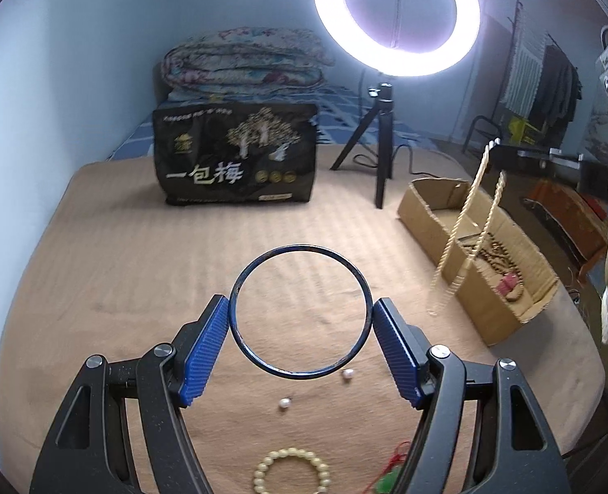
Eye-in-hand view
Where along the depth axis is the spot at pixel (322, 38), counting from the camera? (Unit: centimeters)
80.4cm.

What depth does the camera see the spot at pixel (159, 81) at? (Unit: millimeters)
791mm.

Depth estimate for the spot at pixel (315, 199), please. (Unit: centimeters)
39.4cm.

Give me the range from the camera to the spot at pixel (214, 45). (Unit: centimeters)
70.4cm.

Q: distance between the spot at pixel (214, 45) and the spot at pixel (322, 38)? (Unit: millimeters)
453mm.

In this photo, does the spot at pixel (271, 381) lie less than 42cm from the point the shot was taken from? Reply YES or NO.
YES.

